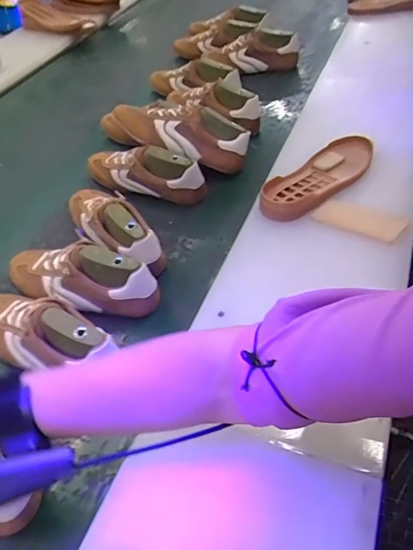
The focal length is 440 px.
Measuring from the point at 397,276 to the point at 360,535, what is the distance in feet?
1.231

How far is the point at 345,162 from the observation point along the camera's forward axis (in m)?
0.770

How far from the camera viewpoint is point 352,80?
109.5 cm

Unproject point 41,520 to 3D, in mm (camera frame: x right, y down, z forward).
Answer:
(-177, 263, 467)

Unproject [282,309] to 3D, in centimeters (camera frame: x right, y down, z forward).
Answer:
(5.9, 2.7, 34.0)

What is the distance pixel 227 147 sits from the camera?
0.847 metres

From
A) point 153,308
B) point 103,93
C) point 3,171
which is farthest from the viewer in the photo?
point 103,93

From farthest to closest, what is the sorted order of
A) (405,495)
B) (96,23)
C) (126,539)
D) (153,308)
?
(96,23), (153,308), (405,495), (126,539)

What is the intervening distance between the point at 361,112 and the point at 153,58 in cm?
61.1

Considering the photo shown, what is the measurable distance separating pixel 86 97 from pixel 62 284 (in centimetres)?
76.2

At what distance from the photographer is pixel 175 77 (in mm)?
1133

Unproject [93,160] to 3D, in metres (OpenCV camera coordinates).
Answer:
(-0.236, -0.239, 0.911)

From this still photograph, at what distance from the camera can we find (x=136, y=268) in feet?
1.978

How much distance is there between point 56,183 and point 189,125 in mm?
334

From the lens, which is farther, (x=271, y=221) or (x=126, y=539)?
(x=271, y=221)

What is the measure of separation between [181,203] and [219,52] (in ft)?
2.180

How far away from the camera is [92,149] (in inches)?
39.80

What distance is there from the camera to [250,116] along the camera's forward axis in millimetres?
950

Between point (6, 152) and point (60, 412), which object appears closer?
point (60, 412)

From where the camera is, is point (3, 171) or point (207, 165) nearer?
point (207, 165)

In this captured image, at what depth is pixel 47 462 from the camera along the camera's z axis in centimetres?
34.6

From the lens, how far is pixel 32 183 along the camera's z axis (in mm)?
976

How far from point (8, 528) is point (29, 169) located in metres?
0.779
